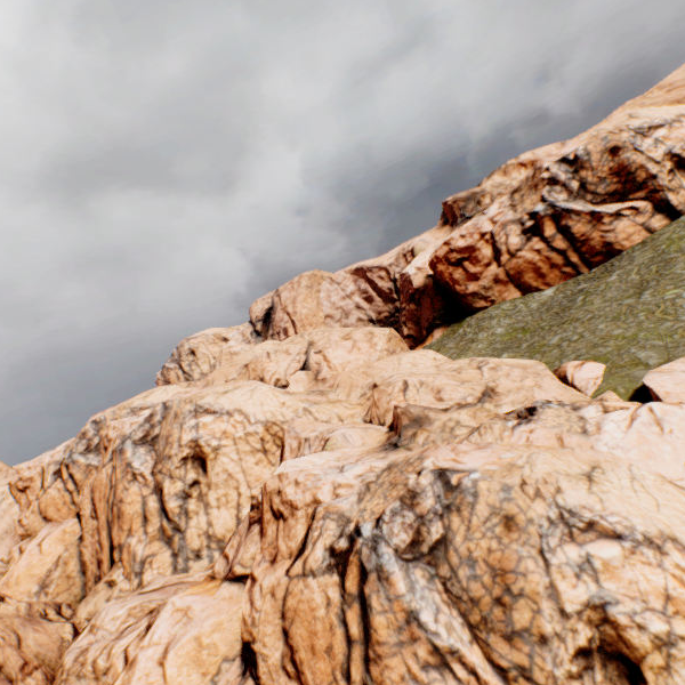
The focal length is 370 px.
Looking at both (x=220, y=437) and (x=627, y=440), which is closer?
(x=627, y=440)

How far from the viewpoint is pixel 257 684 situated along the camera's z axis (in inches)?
466

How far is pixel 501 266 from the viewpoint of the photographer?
45568 millimetres

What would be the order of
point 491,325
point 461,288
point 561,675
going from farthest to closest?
point 461,288
point 491,325
point 561,675

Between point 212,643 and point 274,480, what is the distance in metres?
6.70

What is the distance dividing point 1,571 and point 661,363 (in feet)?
193

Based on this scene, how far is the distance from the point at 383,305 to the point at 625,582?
68616 millimetres

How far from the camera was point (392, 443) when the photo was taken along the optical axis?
21.8 meters

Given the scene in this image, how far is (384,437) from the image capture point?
78.9 feet

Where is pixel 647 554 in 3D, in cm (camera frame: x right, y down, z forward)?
(708, 492, 847)

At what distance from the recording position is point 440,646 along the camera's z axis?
859 cm

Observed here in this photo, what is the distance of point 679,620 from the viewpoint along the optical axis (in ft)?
25.4

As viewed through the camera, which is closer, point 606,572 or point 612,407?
point 606,572

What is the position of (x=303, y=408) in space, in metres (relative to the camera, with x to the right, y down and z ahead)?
(-3.30, 5.52, 30.58)

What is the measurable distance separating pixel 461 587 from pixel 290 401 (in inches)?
915

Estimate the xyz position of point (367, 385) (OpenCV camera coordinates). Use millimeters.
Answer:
(2258, 3964, 33617)

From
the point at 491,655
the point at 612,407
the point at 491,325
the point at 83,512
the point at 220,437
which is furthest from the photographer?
the point at 491,325

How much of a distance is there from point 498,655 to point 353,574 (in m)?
3.93

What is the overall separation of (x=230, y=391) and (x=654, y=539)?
2876cm

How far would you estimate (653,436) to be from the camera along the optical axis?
1348cm

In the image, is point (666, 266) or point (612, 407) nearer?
point (612, 407)

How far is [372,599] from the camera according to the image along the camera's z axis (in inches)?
380

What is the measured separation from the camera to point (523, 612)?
27.0ft
